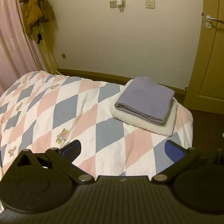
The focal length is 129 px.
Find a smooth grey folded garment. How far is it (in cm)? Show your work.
Location: (145, 99)
Edges: (124, 90), (170, 107)
Span in the image = √((170 - 124)² + (107 - 90)²) = 49 px
Actual span ≈ 21.1 cm
Distance = focal length · actual span / span in the image = 129 · 21.1 / 49 = 55.5 cm
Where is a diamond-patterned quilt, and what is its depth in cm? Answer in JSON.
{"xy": [65, 112], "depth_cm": 62.6}
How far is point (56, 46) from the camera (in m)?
1.730
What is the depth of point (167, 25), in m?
1.027
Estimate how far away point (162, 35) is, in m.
1.127
